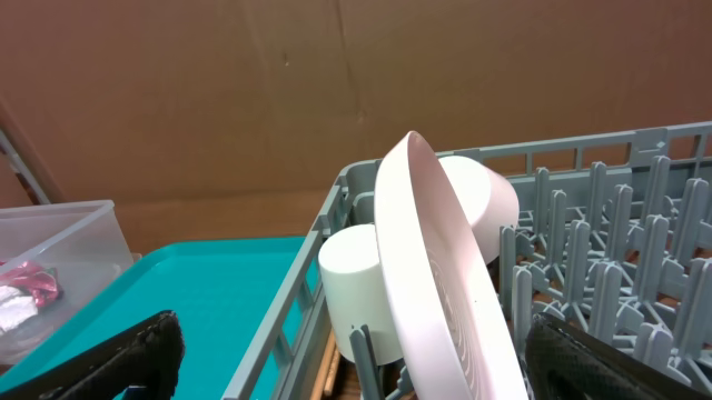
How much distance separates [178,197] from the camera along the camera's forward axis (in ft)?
2.589

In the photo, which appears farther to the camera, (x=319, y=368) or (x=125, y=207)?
(x=125, y=207)

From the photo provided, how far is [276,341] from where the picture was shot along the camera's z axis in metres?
0.235

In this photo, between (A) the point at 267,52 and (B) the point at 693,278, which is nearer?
(B) the point at 693,278

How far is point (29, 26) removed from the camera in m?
0.685

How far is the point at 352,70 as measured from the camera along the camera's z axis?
575mm

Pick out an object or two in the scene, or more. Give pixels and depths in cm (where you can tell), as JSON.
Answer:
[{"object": "round pinkish-white plate", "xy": [445, 290]}, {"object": "small white cup", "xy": [354, 282], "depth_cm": 24.2}, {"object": "white bowl", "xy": [484, 193], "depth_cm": 31.6}]

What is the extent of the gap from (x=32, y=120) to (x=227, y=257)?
26.54 inches

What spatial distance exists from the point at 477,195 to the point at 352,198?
171mm

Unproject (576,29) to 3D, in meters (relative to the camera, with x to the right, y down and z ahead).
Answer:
(0.303, -0.229, 0.484)

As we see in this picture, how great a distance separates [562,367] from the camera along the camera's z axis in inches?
3.11

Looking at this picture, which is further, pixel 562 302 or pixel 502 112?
pixel 502 112

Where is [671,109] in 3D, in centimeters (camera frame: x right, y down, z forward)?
(44.9, -12.5, 50.4)

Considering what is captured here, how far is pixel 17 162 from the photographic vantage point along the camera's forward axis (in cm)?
90.9

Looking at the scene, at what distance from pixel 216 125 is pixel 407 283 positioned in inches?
25.47

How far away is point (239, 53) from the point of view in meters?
0.601

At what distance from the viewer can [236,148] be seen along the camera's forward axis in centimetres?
69.2

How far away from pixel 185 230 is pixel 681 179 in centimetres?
69.7
